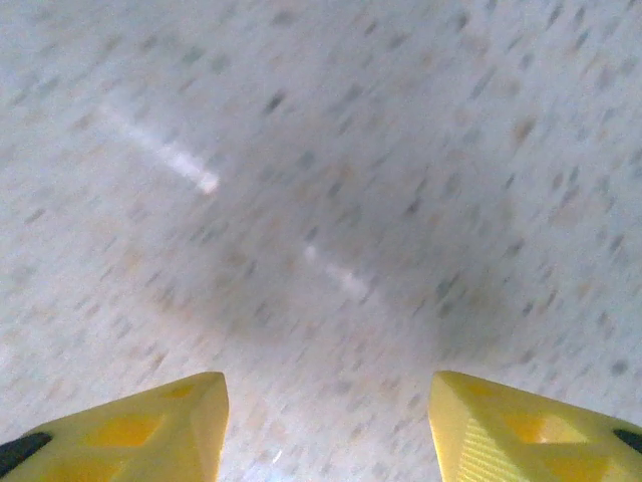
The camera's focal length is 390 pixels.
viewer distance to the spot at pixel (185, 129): 79 mm
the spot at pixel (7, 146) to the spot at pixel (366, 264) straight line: 84 mm
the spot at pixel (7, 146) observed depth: 85 mm
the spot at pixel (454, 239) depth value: 85 mm
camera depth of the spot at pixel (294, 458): 128 mm
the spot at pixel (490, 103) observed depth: 71 mm
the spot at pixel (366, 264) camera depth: 90 mm
